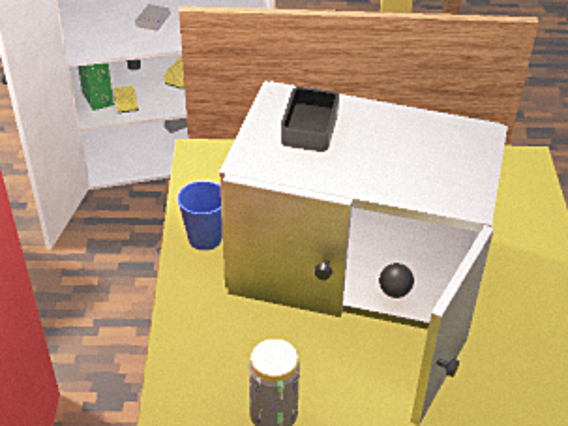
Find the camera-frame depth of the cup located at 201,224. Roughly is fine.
1.5 metres
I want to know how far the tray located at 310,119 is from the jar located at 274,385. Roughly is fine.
0.4 metres
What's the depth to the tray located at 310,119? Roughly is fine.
1.5 metres
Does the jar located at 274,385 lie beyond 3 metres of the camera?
no
